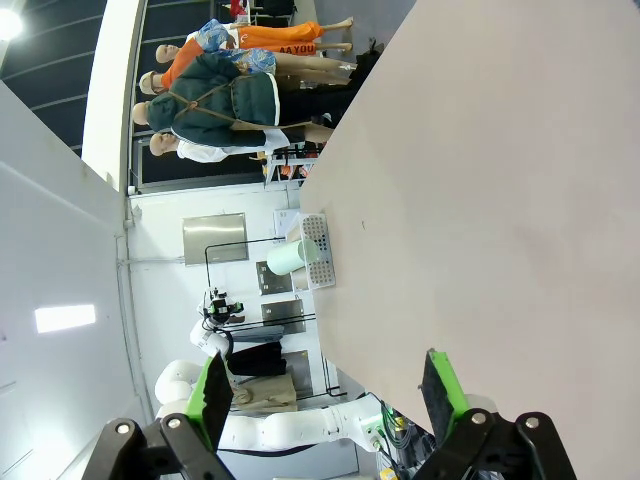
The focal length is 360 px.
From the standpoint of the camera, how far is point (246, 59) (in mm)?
2072

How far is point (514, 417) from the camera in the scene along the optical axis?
12.33 inches

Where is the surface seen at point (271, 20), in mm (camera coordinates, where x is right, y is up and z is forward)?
(-691, 3246, 4328)

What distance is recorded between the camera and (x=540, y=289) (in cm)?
27.9

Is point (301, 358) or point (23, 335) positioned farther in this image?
point (301, 358)

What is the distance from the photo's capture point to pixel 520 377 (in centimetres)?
30.7

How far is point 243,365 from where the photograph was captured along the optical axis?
393.1 centimetres

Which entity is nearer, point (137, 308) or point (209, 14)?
point (137, 308)

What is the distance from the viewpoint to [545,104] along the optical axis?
241mm

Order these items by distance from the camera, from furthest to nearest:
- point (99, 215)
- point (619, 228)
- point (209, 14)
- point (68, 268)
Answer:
point (209, 14) > point (99, 215) > point (68, 268) > point (619, 228)

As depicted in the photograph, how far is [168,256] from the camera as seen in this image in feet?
13.101

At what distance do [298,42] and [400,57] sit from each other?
2.547 m

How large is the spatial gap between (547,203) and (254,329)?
158.78 inches

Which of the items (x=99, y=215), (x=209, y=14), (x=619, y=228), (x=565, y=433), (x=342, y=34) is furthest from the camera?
(x=209, y=14)

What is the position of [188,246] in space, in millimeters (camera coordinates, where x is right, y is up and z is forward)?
(-1545, 79, 4058)

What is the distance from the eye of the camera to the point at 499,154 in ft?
1.020

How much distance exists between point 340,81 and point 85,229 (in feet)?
8.254

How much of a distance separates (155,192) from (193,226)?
0.660 meters

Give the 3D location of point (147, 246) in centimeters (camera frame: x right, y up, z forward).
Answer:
(-204.0, 7.9, 395.3)

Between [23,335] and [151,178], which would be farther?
[151,178]

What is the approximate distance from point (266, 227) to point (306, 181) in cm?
319.2

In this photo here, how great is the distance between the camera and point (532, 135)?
263 millimetres

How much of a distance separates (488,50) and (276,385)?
13.644 feet
